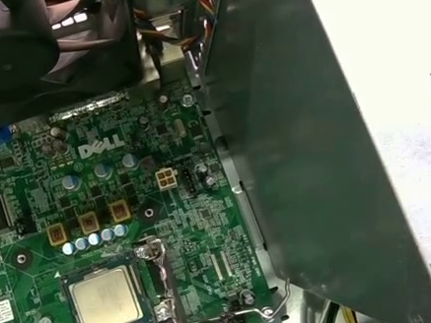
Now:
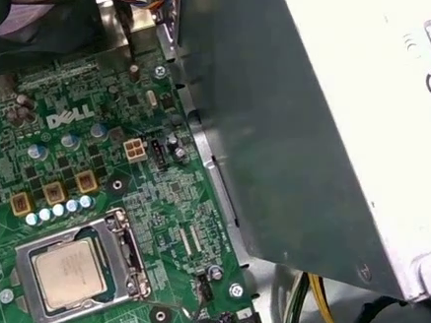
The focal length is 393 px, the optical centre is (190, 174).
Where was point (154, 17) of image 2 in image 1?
[182, 48]
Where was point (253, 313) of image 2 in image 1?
out of view
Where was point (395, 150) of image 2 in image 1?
out of view
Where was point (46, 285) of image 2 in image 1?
[84, 312]
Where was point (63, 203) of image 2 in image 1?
[98, 232]
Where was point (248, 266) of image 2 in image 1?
[276, 288]
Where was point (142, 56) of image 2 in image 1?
[169, 85]
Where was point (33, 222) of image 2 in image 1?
[69, 251]
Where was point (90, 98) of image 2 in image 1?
[120, 128]
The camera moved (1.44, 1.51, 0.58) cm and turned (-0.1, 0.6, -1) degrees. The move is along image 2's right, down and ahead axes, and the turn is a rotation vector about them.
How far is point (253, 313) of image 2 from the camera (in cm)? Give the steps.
Match in image 1: out of view, so can't triangulate
Estimated depth ≈ 20.4 cm
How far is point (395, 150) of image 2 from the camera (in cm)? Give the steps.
Match in image 1: out of view, so can't triangulate
Estimated depth ≈ 8.3 cm
